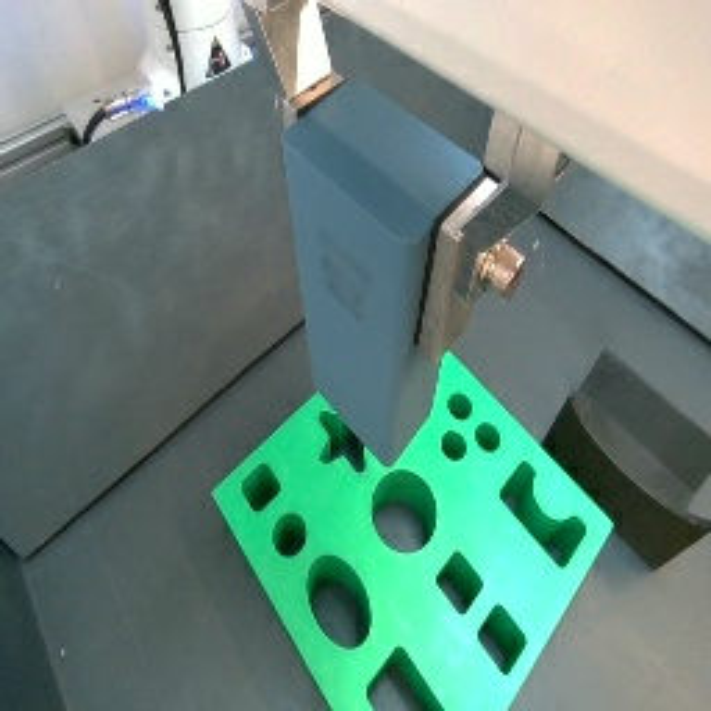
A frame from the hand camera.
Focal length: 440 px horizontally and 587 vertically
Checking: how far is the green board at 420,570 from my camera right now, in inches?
Approx. 12.8 inches.
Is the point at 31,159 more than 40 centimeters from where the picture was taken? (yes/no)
Yes.
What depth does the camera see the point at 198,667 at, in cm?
Approx. 33.8 centimeters.
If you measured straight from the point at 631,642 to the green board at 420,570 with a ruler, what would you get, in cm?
Approx. 18.4 centimeters.
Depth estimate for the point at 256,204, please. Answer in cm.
Approx. 45.0 centimeters.
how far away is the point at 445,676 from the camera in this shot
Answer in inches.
Approx. 11.6 inches.
